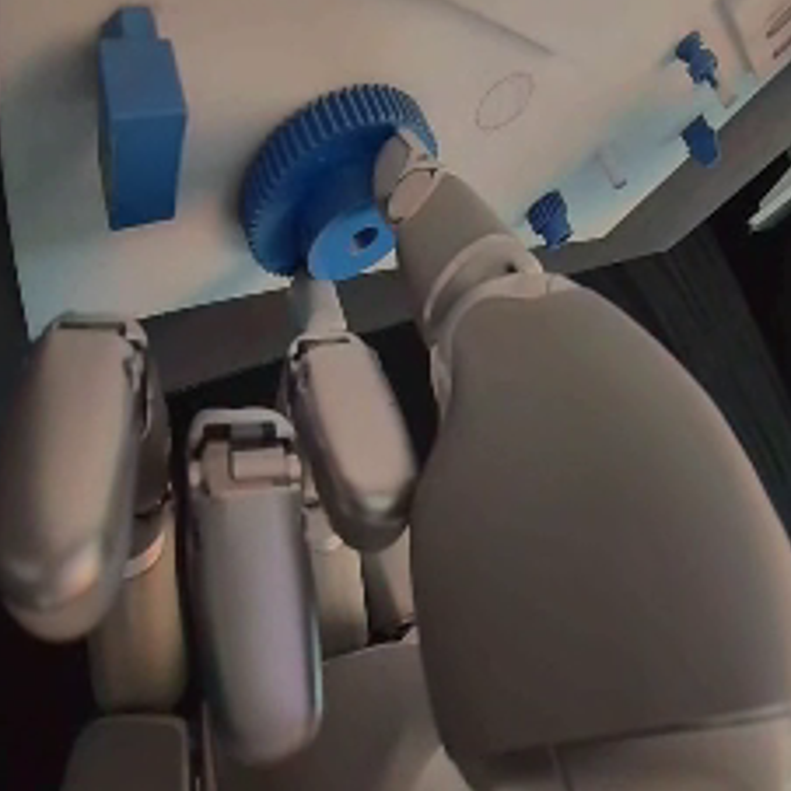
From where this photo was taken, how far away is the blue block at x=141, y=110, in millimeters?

57 mm.

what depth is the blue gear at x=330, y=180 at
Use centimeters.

11.7 cm.

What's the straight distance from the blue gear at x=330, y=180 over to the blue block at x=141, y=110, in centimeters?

6.2 cm.

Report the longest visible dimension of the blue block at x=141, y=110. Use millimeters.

30 mm.

